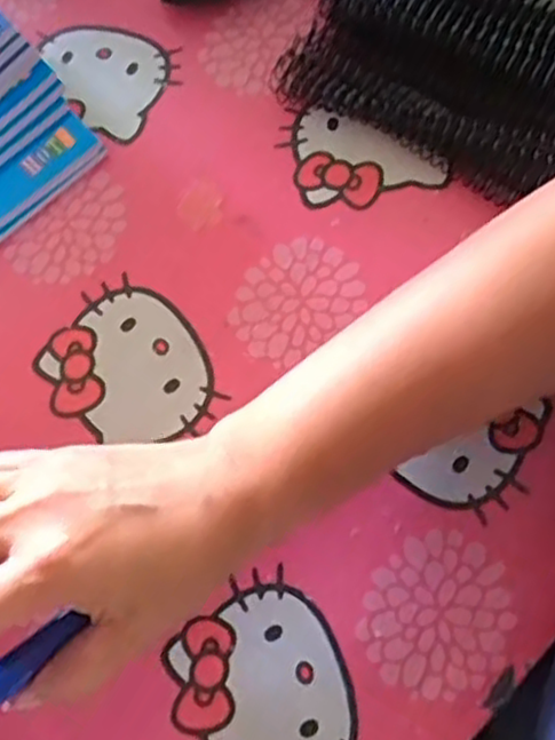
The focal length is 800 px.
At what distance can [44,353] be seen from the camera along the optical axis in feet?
1.302

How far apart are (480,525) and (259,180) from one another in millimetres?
199

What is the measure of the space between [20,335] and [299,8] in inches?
9.19

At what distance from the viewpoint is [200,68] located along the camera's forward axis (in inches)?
16.86

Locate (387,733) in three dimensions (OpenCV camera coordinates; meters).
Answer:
(0.045, 0.148, 0.353)

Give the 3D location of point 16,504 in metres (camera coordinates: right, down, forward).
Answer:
(-0.092, 0.046, 0.288)

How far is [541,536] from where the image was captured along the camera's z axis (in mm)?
360

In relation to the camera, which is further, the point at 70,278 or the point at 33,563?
the point at 70,278

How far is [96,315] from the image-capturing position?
1.312 feet

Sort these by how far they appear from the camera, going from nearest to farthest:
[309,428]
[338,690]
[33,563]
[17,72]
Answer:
[33,563]
[309,428]
[338,690]
[17,72]

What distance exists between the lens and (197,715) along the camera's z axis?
35.9cm

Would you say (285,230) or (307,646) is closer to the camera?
(307,646)

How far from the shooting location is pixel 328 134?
0.409 m

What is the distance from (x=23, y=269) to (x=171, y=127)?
109mm

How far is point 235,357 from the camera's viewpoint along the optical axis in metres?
0.391

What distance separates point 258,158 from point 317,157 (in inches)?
1.25

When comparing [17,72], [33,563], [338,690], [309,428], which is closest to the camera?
[33,563]

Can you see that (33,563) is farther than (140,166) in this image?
No

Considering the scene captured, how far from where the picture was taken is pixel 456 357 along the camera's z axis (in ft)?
1.000

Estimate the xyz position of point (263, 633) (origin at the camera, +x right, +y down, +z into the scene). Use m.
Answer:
(-0.006, 0.112, 0.364)

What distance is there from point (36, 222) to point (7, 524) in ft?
0.603

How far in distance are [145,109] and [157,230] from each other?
7.3 cm

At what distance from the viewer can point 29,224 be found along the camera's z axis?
41.1 cm
